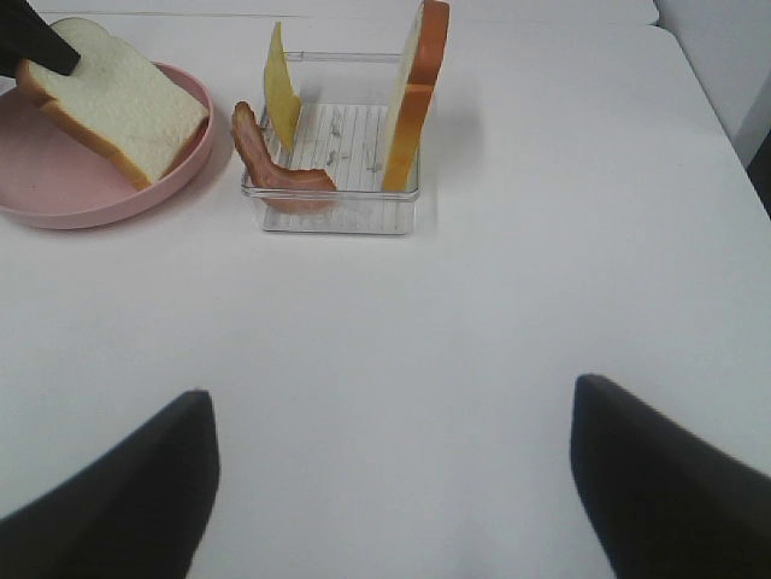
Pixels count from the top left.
### How far ahead of the fingertips is the smooth bacon strip, measured along the gripper's pointing direction? Round it.
35 cm

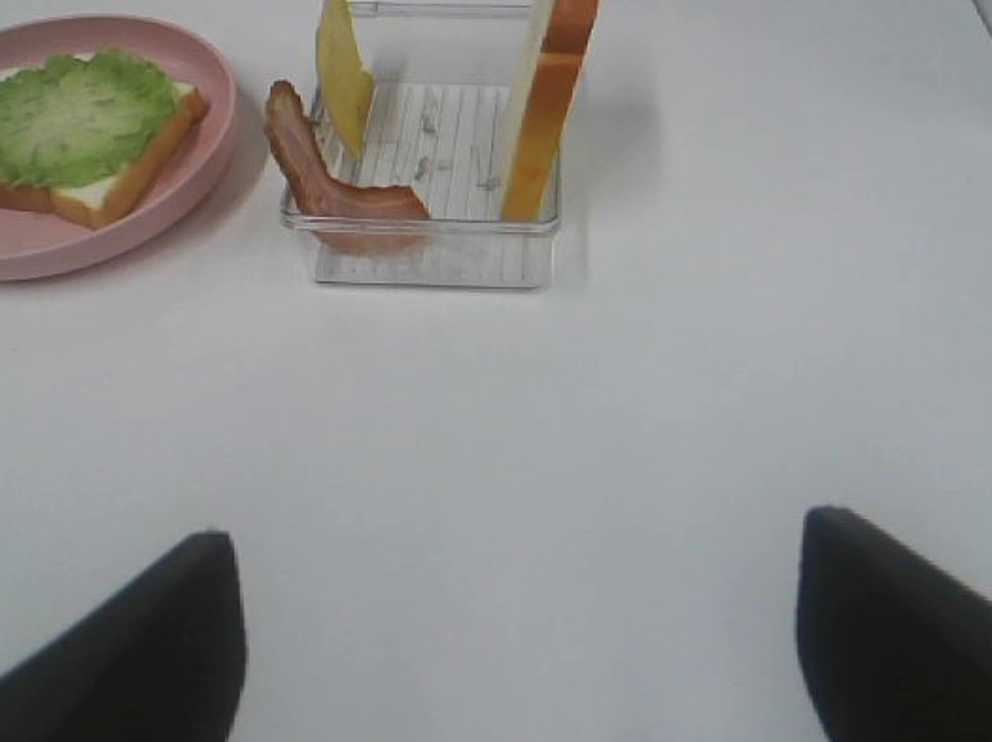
### How far ahead of the fingertips is the toy bread slice seen at (564, 10), measured along the gripper's pointing direction? Round it.
33 cm

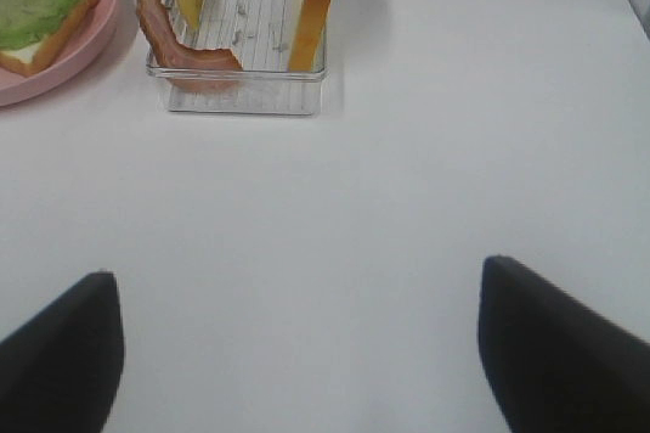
### How far ahead of the fingertips is the smooth bacon strip, measured along the gripper's pointing direction? Round it.
34 cm

